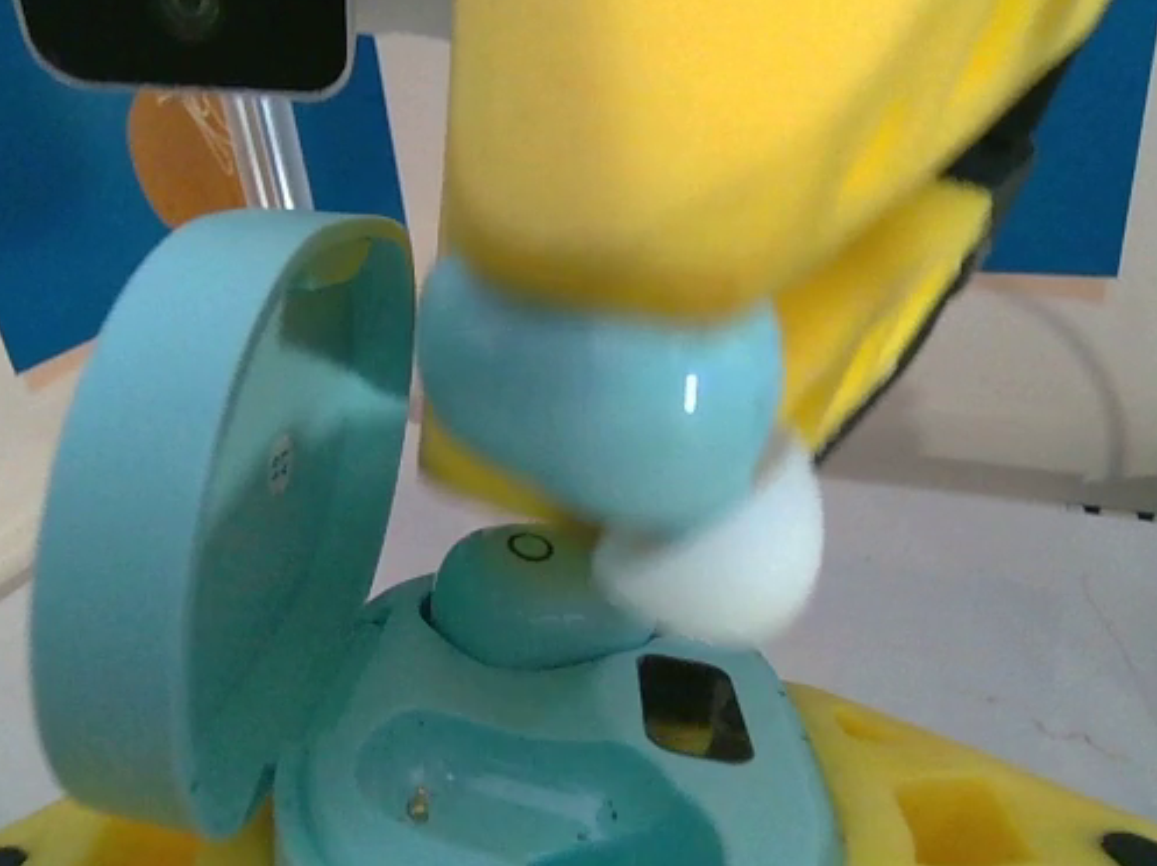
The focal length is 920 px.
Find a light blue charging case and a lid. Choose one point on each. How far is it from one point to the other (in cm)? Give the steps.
Light blue charging case: pixel (510, 776), depth ~ 6.2 cm
Lid: pixel (168, 648), depth ~ 4.4 cm
Difference across the image ~ 2.1 cm
Depth difference = 6.2 - 4.4 = 1.8 cm
Straight-line distance = sqrt(difference across the image**2 + depth difference**2) = sqrt(2.1**2 + 1.8**2) = 2.8 cm
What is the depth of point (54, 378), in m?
0.652
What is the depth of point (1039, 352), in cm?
60.5
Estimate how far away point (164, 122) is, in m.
0.718
